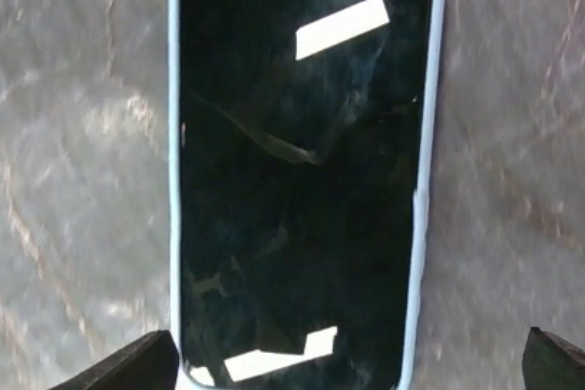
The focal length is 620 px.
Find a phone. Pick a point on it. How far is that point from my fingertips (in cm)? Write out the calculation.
Where the fingertips would meet: at (348, 347), depth ≈ 14.9 cm
Phone: at (307, 6), depth ≈ 17.1 cm
Ahead = object depth - fingertip depth = 17.1 - 14.9 = 2.2 cm
Right of the fingertips ≈ -1.2 cm
Down from the fingertips ≈ -9.2 cm
Total distance = √(ahead² + right² + down²) = √(2.2² + (-1.2)² + (-9.2)²) = 9.5 cm
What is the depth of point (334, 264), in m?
0.185
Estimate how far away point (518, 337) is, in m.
0.191
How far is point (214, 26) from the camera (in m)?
0.175
